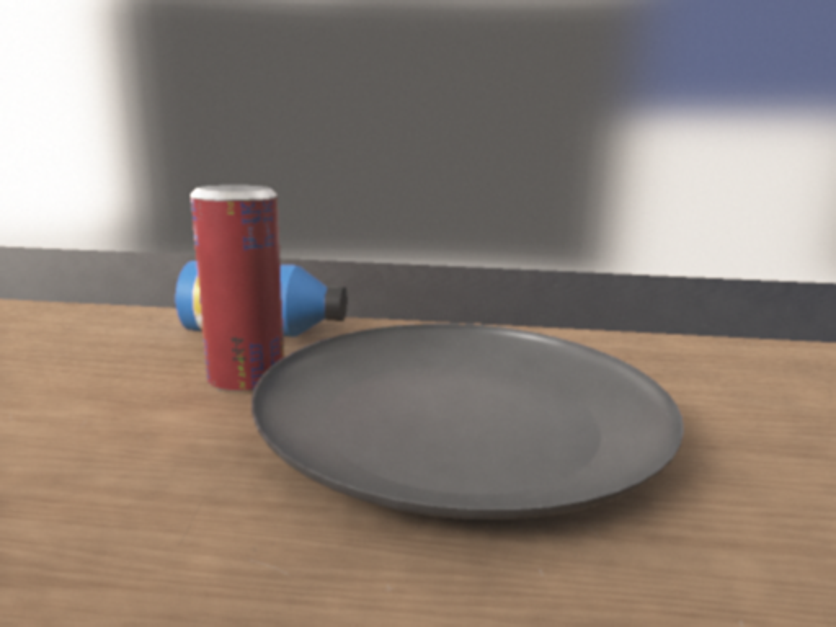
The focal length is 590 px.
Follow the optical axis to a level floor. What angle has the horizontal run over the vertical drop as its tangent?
73 deg
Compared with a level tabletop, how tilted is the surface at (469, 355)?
16 deg
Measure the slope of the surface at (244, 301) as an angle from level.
90 deg
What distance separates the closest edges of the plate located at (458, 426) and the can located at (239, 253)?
0.4cm
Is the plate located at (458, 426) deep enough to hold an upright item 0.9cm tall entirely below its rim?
yep
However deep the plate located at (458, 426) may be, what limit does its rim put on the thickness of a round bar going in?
24.9cm
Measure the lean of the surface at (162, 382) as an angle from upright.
90 deg
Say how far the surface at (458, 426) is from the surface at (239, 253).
17.1cm
